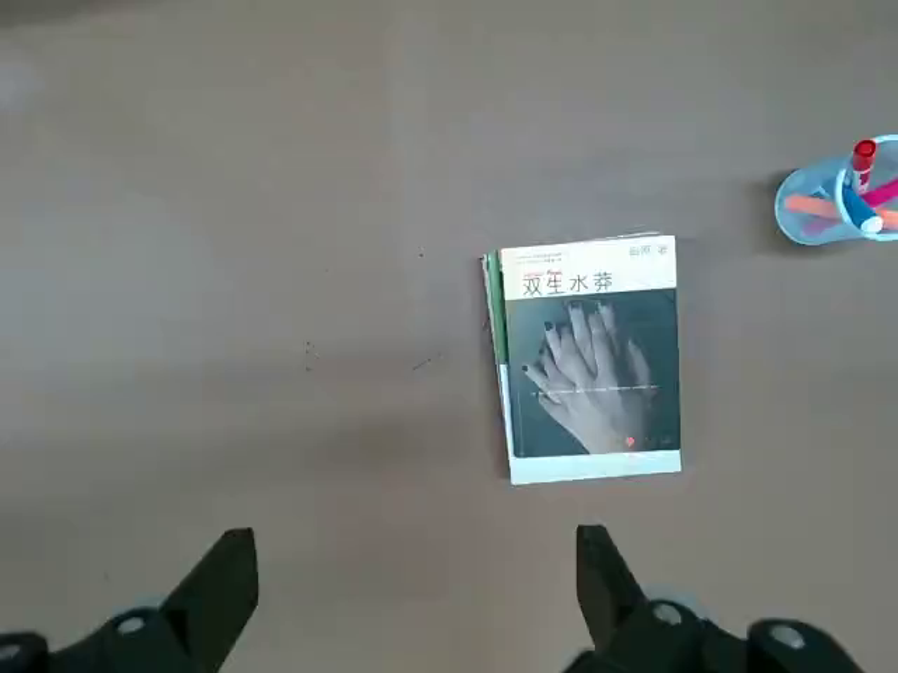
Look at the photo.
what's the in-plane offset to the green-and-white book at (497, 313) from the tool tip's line 5.4cm to the right and 3.4cm up to line up with the green-and-white book at (497, 313).
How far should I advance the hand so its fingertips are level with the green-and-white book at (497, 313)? Close to 39.9cm.
